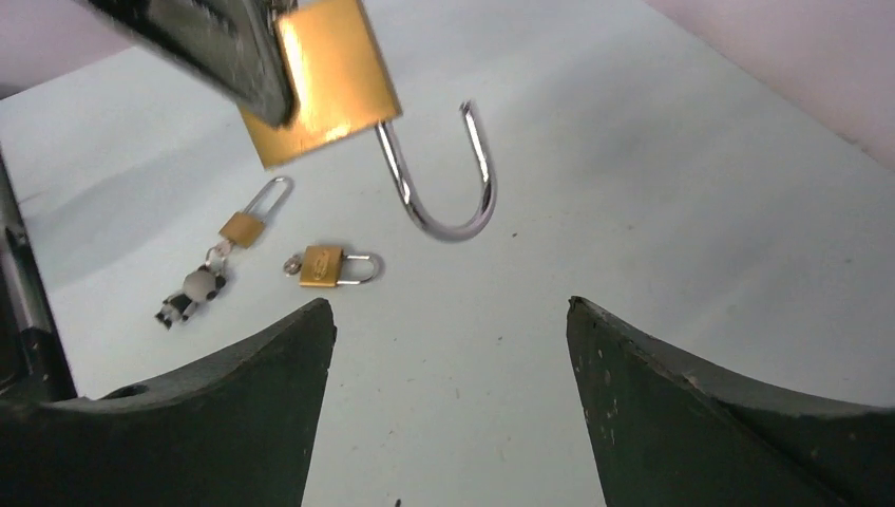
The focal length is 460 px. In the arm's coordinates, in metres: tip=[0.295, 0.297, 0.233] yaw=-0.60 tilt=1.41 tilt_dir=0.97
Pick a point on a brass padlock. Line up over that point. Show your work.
Brass padlock: at (315, 266)
Where the gripper would land: (456, 424)
Error right in the picture ≈ -0.118 m
Error up in the picture ≈ 0.124 m
Picture right, in the arm's axes = (cos(yaw), sin(yaw)) = (cos(-0.60), sin(-0.60)) = (0.825, -0.565)
Picture up, in the arm's axes = (-sin(yaw), cos(yaw)) = (0.565, 0.825)
Move = error right × picture right + error up × picture up = -0.118 × (0.825, -0.565) + 0.124 × (0.565, 0.825) = (-0.027, 0.169) m
New position = tip + move = (0.295, 0.297) + (-0.027, 0.169) = (0.268, 0.466) m
Distance to move = √((-0.027)² + 0.169²) = 0.171 m
Already lined up (within 0.02 m)? 0.171 ≥ 0.02, so no
